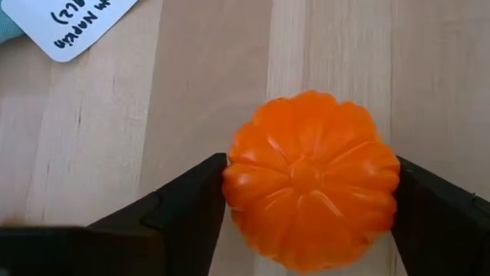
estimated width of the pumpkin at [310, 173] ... 41 millimeters
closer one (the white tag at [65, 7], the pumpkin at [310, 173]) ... The pumpkin
